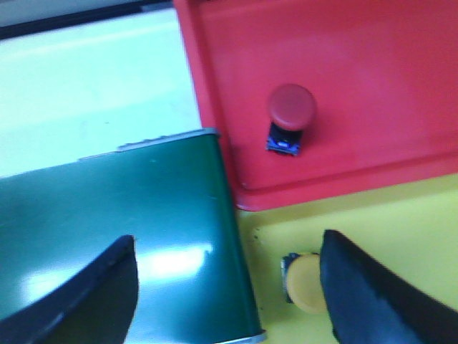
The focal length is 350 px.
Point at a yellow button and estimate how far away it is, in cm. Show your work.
Pixel: (307, 284)
Endpoints: (299, 255), (306, 311)
Span in pixels = sqrt((306 - 299)**2 + (311 - 255)**2) = 56 px
Real span ~ 3.7 cm
Depth = focal length * real span / span in pixels = 350 * 3.7 / 56 = 23.1 cm
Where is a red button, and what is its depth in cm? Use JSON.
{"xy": [291, 109], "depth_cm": 27.8}
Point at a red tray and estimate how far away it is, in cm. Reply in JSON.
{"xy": [372, 72], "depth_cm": 36.7}
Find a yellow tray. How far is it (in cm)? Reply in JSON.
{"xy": [401, 216], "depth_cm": 32.8}
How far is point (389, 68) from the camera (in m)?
0.37
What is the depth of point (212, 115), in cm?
32.8
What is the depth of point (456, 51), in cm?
37.1
